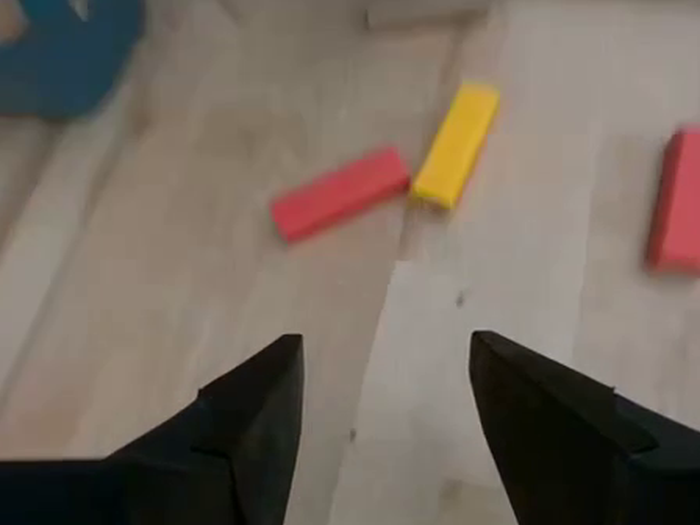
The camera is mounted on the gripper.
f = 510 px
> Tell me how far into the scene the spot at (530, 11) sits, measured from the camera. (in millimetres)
318 millimetres
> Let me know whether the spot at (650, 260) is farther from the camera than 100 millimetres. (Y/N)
Y
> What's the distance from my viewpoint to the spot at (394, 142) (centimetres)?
29.5 centimetres
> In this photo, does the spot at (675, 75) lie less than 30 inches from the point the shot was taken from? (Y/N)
Y
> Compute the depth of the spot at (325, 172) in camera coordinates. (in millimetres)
294 millimetres
